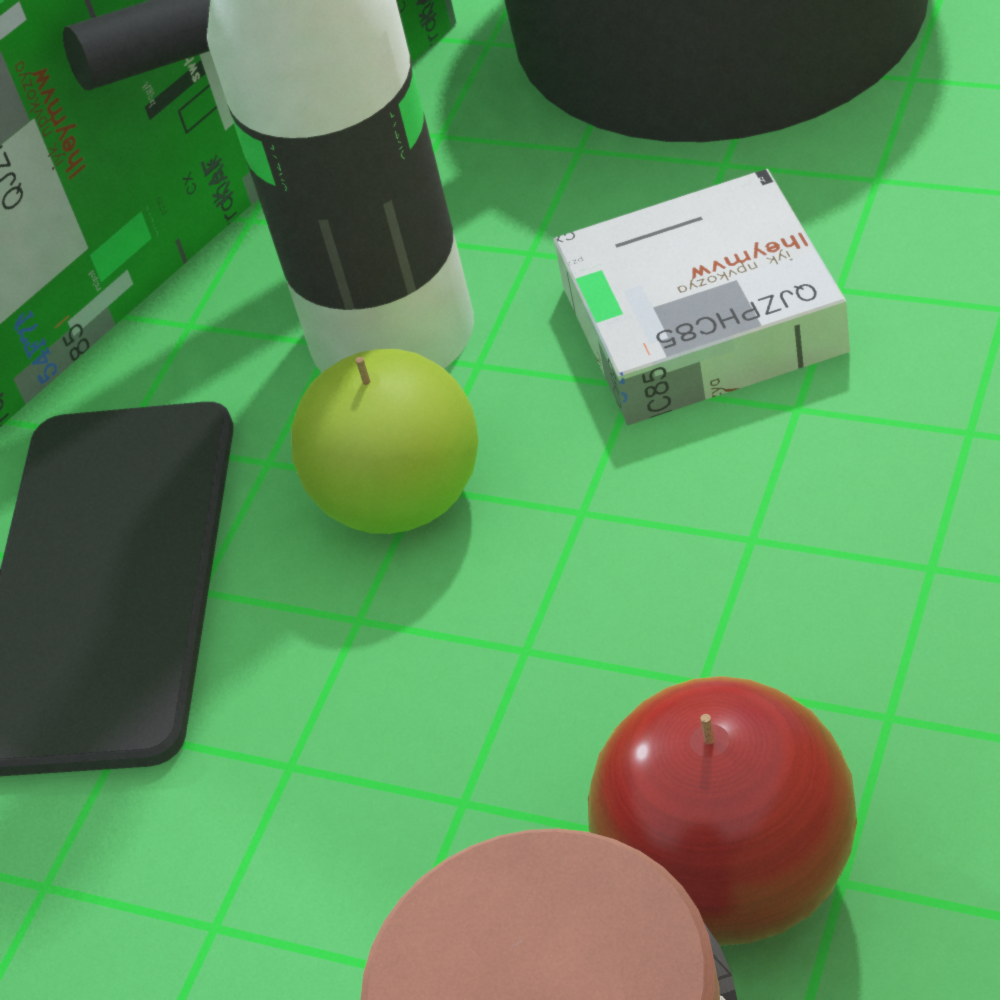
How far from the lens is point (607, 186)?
0.82 m

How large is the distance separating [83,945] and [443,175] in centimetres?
33.6

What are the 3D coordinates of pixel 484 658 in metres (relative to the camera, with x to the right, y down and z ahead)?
(-0.005, 0.049, 0.690)

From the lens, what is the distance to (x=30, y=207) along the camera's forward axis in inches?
30.02

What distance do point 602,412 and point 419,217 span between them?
9.0 centimetres

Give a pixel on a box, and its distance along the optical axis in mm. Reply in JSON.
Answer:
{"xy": [701, 296], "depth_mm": 742}

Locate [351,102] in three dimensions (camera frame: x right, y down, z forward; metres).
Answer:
(-0.046, -0.122, 0.683)

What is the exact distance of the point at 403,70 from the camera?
0.70 meters

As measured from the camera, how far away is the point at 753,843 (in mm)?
566

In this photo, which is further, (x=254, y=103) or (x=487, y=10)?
(x=487, y=10)

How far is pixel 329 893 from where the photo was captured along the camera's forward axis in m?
0.64

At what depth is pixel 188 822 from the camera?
0.67 m

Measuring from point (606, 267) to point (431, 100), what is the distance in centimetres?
15.4

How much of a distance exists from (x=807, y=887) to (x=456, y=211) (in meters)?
0.34

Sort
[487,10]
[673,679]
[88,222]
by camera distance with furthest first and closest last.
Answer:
[487,10] → [88,222] → [673,679]

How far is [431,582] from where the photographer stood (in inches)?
28.11

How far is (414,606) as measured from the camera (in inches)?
27.90

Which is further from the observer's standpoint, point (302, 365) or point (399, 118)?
point (302, 365)
